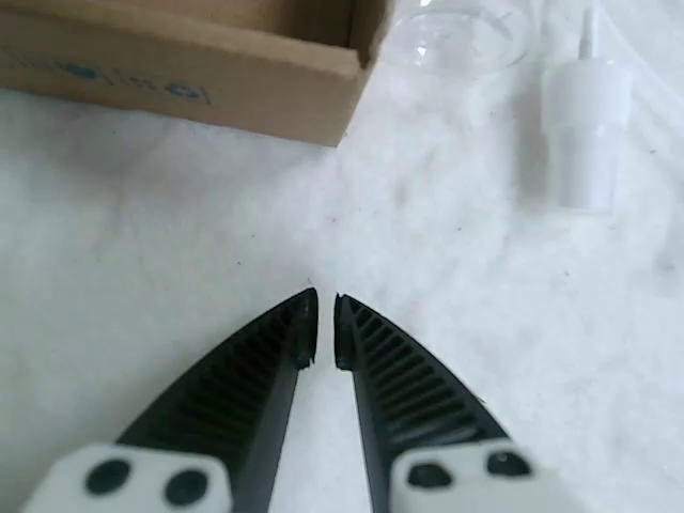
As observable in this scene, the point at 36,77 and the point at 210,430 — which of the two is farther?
the point at 36,77

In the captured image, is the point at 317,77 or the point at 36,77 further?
the point at 36,77

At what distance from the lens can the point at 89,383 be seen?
13.6 cm

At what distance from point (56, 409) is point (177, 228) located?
2.38 inches

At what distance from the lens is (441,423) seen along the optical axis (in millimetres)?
89

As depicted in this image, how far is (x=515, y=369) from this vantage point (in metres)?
0.150

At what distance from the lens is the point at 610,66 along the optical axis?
12.9 centimetres

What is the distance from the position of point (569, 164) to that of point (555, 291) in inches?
1.59

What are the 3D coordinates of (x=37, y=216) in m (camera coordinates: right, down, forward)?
(-0.090, -0.011, 0.137)

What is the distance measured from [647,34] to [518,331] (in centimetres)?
10.6

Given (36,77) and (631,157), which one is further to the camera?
(631,157)

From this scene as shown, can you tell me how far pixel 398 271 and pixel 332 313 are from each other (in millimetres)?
24

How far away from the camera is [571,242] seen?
0.503ft

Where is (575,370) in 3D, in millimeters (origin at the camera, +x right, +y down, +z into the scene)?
(69, 36, 152)

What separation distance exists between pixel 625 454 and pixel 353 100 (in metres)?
0.137

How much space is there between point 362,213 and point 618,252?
83 mm

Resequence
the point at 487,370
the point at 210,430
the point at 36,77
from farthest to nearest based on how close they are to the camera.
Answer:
the point at 487,370 → the point at 36,77 → the point at 210,430

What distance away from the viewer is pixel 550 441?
15.0 cm

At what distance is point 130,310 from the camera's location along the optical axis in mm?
138

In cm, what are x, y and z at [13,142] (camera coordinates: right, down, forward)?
(-9.7, -3.2, 13.7)

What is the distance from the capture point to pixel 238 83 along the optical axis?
0.106m

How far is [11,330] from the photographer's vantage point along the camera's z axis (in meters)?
0.135

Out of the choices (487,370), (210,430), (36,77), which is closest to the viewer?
(210,430)
